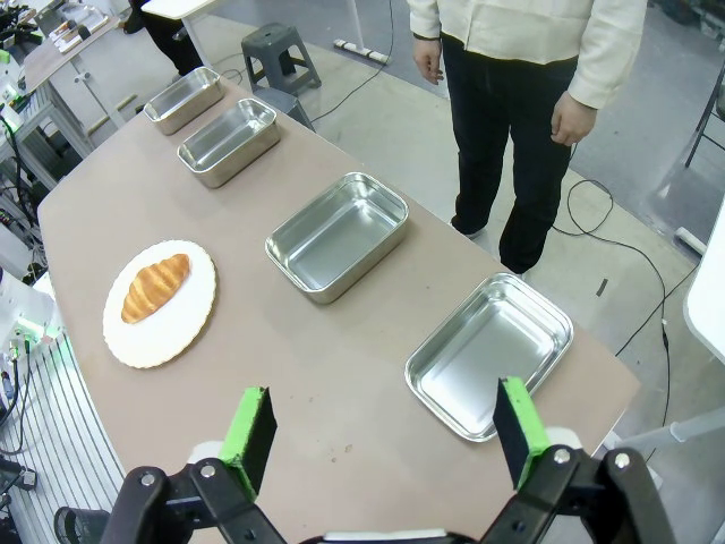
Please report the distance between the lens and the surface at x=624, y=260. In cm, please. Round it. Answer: 143
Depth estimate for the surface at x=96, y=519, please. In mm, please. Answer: 531
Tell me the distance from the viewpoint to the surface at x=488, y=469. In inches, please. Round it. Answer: 16
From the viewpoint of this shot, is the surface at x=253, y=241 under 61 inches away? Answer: yes
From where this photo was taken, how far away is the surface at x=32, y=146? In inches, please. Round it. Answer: 71
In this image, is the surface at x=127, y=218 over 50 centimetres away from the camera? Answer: yes
